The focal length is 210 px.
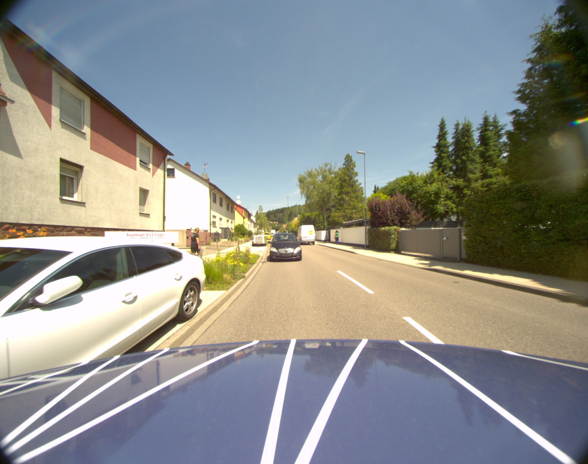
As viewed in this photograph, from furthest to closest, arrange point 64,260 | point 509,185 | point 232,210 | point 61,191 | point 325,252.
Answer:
point 232,210 → point 325,252 → point 509,185 → point 61,191 → point 64,260

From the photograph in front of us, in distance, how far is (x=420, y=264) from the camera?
32.9 feet

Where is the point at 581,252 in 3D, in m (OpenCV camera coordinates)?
(7.32, 0.53, 5.36)

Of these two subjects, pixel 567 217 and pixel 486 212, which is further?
pixel 486 212

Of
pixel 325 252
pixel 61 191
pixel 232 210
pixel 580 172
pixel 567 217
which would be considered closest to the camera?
pixel 567 217

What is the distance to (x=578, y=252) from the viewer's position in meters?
5.33

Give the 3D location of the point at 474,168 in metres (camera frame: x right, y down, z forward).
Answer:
(15.17, -5.34, 17.78)

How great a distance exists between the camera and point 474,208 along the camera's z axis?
26.4 ft

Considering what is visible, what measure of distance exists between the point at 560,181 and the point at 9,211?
50.0 ft

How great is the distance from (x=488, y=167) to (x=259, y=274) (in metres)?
22.2

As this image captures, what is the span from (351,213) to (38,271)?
27.0 metres

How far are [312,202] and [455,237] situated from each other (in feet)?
91.5

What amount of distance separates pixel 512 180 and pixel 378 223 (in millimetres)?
7519

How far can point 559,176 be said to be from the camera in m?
6.63

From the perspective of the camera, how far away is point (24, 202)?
6.40 meters

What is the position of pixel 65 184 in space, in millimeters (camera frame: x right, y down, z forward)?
(-8885, -1836, 8232)

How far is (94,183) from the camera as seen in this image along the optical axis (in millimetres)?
8866

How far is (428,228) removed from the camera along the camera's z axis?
18.4 metres

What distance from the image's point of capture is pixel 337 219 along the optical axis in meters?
27.7

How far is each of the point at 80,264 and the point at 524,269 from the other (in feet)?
33.9

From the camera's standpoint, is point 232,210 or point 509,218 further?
point 232,210

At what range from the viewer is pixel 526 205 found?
21.4 ft

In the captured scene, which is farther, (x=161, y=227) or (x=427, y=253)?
(x=161, y=227)
